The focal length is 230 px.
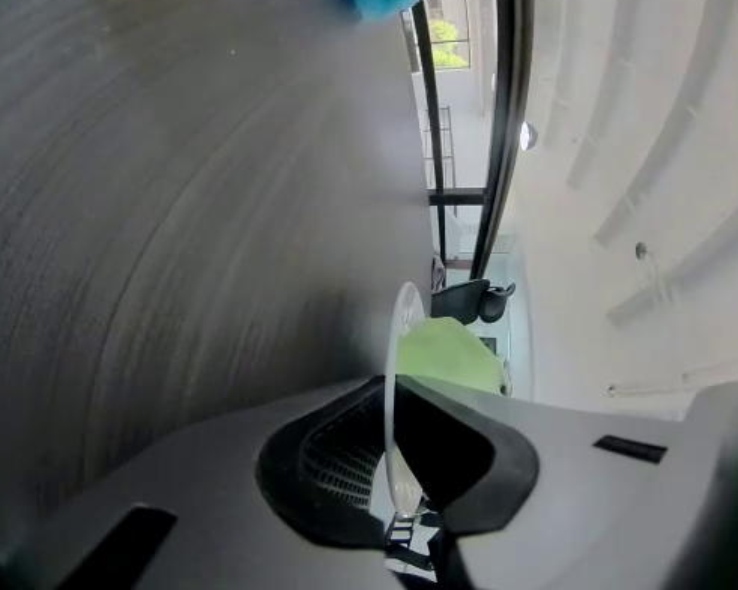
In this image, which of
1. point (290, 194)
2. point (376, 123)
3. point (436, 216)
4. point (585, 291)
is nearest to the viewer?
point (290, 194)

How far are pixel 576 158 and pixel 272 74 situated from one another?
5020mm

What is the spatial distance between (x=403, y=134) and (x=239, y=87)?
12.52 inches

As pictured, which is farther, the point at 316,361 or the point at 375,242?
the point at 375,242

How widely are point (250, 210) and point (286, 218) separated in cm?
2.0

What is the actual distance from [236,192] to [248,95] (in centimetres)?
3.8

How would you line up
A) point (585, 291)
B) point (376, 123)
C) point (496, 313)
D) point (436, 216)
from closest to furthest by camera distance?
1. point (376, 123)
2. point (436, 216)
3. point (496, 313)
4. point (585, 291)

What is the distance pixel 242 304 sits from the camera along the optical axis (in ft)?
0.245

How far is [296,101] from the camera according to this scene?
0.274 feet

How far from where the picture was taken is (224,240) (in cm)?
6.5

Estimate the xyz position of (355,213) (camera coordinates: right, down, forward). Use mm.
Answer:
(-11, -59, 160)

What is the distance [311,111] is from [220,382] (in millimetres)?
127

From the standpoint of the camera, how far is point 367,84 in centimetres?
15.5

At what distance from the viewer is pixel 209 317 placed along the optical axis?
62 mm

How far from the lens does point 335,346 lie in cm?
14.5

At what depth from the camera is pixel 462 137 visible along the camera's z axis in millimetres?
4121

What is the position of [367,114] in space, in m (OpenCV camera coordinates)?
(-0.005, -0.158, 0.164)

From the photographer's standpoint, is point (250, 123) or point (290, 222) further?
point (290, 222)

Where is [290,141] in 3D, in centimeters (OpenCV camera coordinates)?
(-3.7, -6.7, 8.6)

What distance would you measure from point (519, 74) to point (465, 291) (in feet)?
2.790

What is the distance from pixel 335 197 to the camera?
131 millimetres

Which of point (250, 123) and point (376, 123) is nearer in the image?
point (250, 123)

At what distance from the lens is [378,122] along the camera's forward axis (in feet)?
0.623
